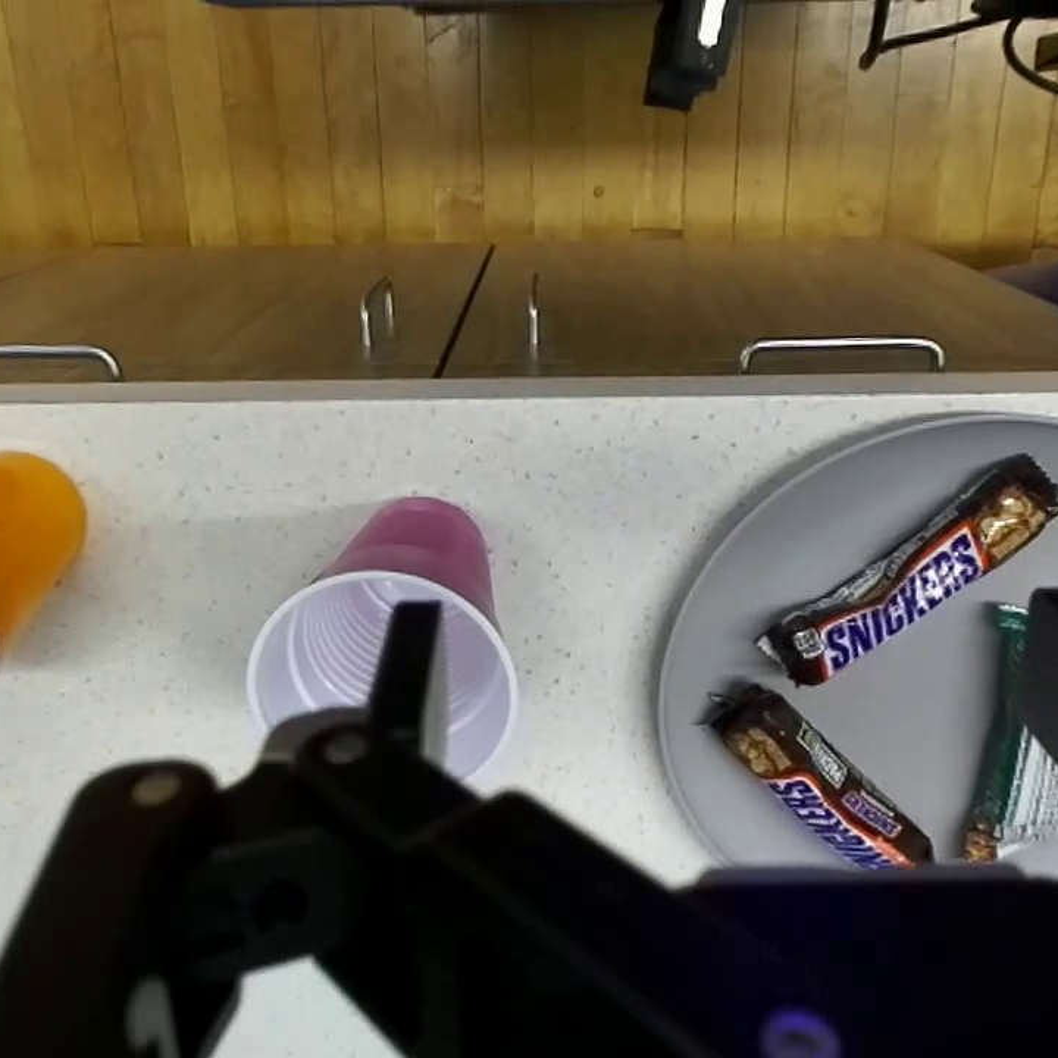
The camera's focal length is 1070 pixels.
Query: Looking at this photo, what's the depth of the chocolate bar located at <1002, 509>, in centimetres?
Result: 43.2 centimetres.
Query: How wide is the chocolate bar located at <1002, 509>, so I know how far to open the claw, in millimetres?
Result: 29 millimetres.
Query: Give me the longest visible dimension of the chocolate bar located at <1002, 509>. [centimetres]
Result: 13.2 centimetres.
